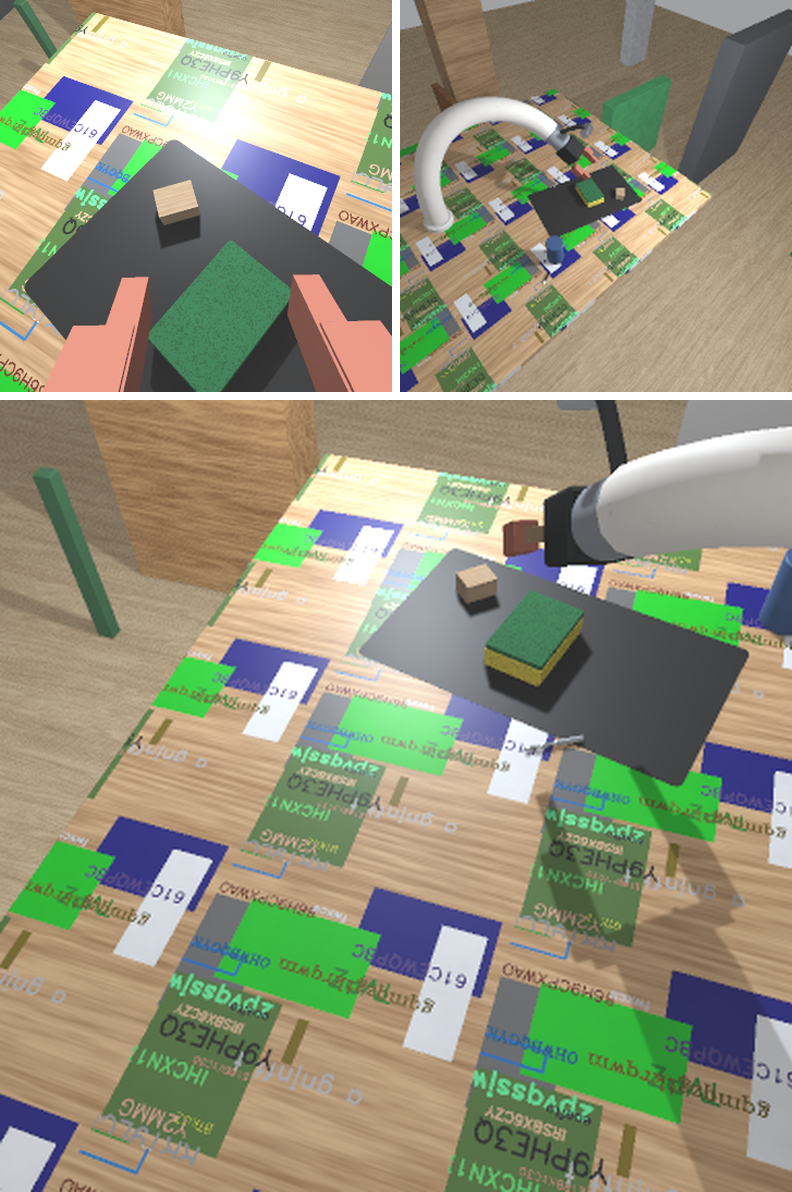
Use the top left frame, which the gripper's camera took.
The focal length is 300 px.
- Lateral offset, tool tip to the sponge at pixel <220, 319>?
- 0.8 cm right
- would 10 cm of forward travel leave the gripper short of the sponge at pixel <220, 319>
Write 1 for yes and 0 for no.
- 0
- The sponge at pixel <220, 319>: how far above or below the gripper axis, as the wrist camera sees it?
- 8.2 cm down
